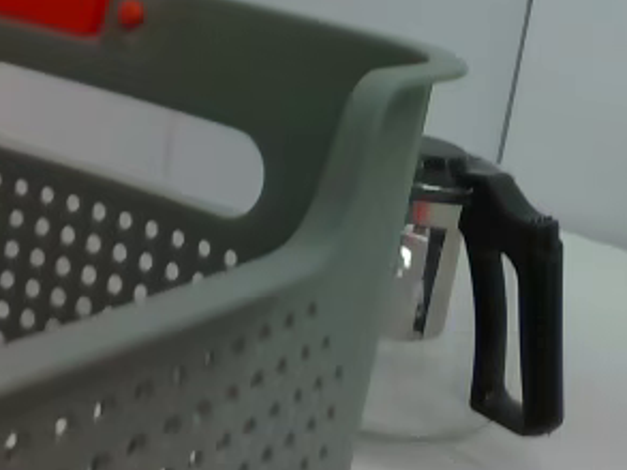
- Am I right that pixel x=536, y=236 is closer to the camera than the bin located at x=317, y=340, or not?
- No
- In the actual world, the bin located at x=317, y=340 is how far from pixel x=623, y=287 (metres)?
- 0.572 metres
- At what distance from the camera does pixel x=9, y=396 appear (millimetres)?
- 193 millimetres
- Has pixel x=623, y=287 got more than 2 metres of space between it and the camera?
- No
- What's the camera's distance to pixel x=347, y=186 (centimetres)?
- 27.2 centimetres
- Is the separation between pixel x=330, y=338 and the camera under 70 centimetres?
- Yes
